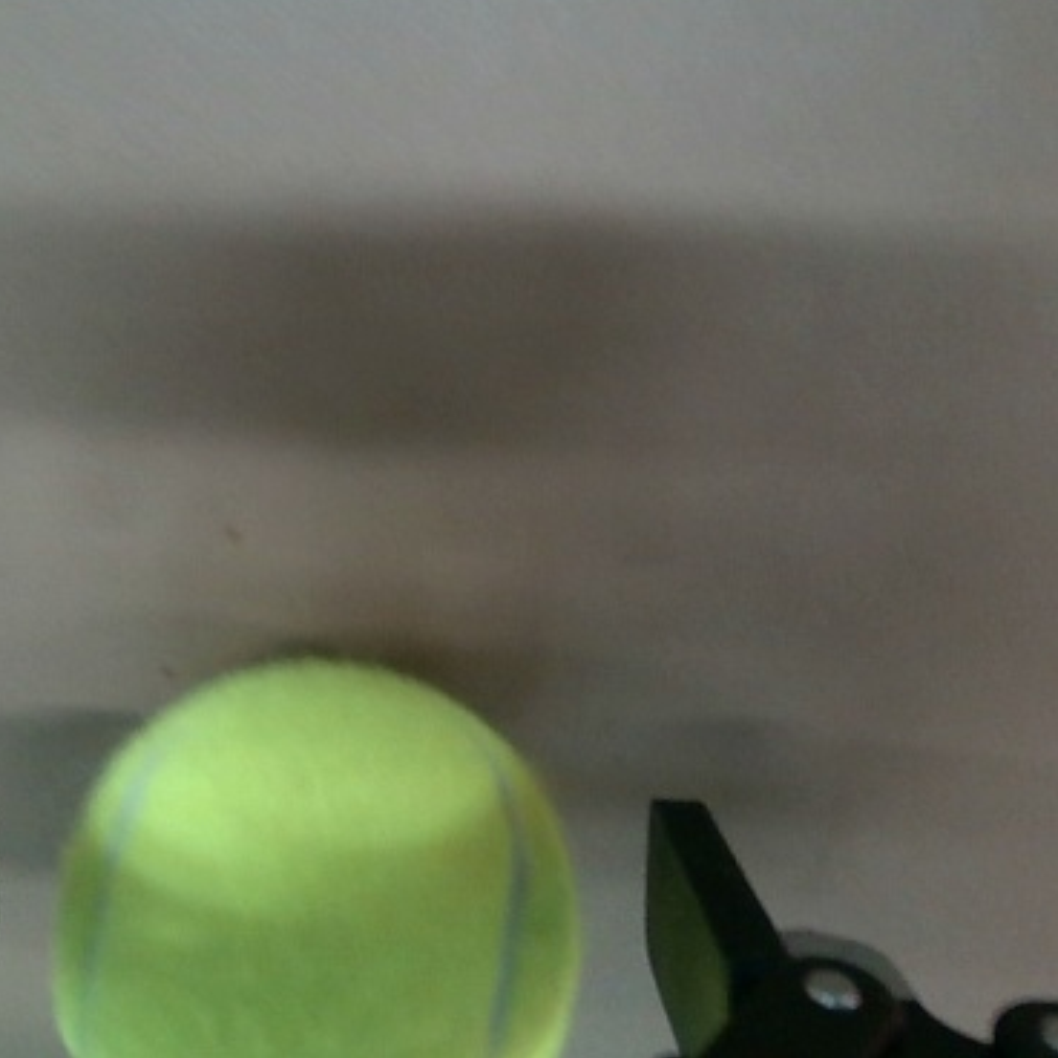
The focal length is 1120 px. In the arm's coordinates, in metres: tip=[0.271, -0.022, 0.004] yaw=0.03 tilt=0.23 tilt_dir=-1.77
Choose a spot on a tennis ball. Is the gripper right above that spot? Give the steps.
Tennis ball: pixel (317, 912)
Where the gripper would land: (330, 826)
Gap right in the image ≈ 0.002 m
Gap up in the image ≈ 0.014 m (measured parallel to the ground, though from here the point appears below the landing spot)
Image right, in the arm's axes = (cos(yaw), sin(yaw)) = (cos(0.03), sin(0.03)) = (1.000, 0.030)
Image up, in the arm's axes = (-sin(yaw), cos(yaw)) = (-0.030, 1.000)
Move = gap right × image right + gap up × image up = 0.002 × (1.000, 0.030) + 0.014 × (-0.030, 1.000) = (0.002, 0.014) m
Target = tip + move = (0.271, -0.022) + (0.002, 0.014) = (0.273, -0.008) m
Length of the move = √(0.002² + 0.014²) = 0.014 m
Lined up (within 0.02 m)? 0.014 < 0.02, so yes
